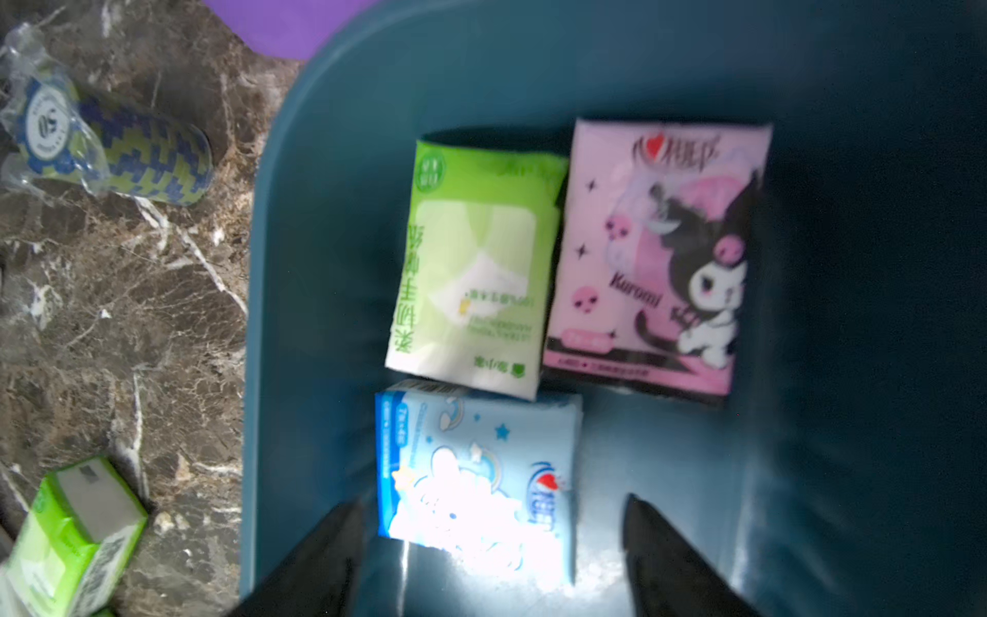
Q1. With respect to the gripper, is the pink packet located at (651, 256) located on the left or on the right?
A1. right

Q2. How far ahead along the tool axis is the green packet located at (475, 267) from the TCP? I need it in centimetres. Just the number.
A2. 3.9

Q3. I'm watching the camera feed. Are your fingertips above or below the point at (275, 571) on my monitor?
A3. above

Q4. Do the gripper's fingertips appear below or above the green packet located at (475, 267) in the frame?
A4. below

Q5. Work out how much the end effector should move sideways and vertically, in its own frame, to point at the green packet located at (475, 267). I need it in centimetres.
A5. left by 0.5, then up by 5.3

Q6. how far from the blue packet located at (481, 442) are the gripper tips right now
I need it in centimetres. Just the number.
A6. 2.3

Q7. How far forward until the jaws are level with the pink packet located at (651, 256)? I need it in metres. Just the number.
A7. 0.029

